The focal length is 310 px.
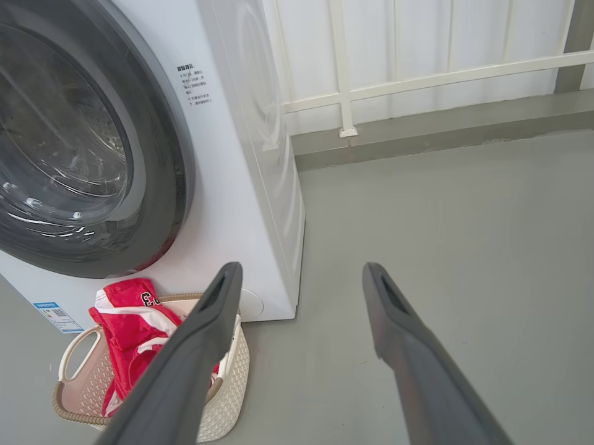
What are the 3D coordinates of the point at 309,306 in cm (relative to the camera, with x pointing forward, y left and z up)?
(71.3, -2.7, -20.3)

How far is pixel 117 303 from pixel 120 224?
0.605ft

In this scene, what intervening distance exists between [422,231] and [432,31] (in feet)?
2.87

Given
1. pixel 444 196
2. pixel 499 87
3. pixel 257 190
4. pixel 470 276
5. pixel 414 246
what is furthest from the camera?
pixel 499 87

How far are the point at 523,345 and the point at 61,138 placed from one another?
0.87 meters

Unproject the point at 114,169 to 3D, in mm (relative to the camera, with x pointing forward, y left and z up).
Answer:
(487, 296, 85)

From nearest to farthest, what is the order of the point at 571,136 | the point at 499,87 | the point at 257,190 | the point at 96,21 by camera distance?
the point at 96,21
the point at 257,190
the point at 571,136
the point at 499,87

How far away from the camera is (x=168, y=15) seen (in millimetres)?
361

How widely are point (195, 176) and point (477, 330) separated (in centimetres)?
59.6

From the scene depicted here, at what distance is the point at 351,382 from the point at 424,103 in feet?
4.40

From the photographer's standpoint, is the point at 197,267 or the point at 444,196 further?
the point at 444,196

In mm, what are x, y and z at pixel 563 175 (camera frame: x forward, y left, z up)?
(956, -837, 148)

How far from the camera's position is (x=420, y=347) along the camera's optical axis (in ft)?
0.24

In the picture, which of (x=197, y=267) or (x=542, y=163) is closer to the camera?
(x=197, y=267)

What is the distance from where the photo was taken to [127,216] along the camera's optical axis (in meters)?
0.48

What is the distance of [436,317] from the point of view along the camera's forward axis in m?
0.62

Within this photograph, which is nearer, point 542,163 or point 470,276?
point 470,276

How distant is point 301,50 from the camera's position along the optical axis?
1322 millimetres

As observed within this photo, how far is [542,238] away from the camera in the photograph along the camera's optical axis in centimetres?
75.1

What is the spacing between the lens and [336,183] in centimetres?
122.0

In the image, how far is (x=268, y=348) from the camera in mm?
633

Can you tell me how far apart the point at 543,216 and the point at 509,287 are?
0.31m

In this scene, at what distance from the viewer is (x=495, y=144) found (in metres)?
1.23
